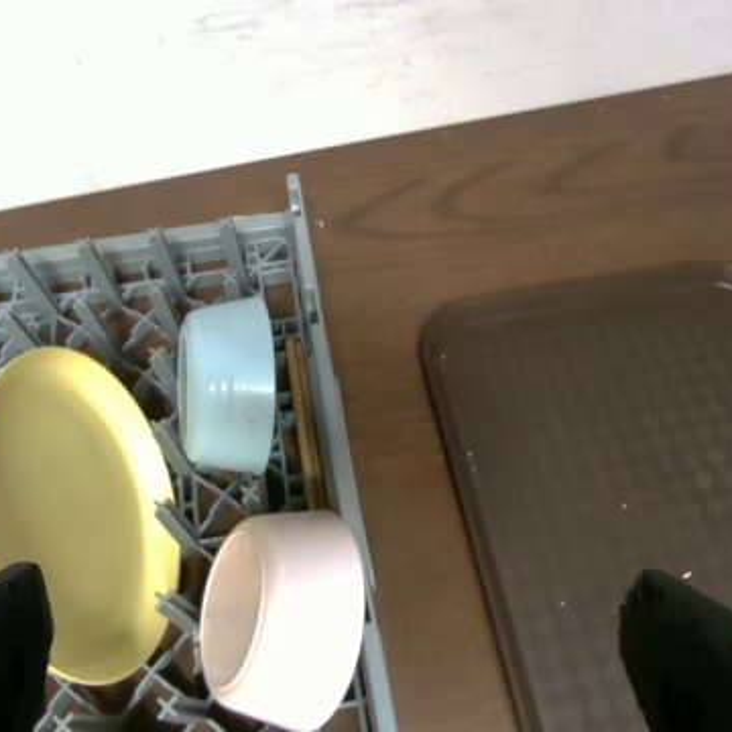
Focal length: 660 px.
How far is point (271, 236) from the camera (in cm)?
57.2
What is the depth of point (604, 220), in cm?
59.4
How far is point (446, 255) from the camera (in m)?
0.58
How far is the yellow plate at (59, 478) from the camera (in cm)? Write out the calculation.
Real size ≈ 17.9 cm
Edge pixels: (43, 348), (80, 681)
Size in pixels = √((80 − 43)² + (681 − 348)²) = 335 px
Distance from the camera = focal length × real size ÷ size in pixels = 660 × 17.9 ÷ 335 = 35.3 cm
